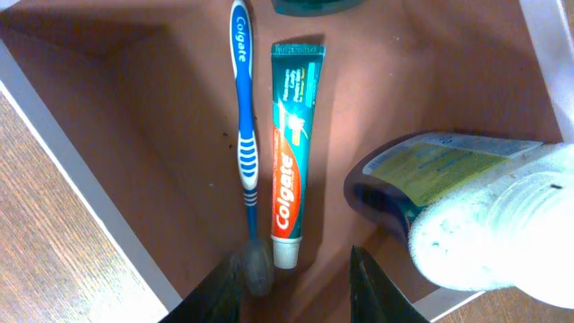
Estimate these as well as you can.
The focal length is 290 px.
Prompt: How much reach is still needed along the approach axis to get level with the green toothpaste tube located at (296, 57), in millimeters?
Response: about 123 millimeters

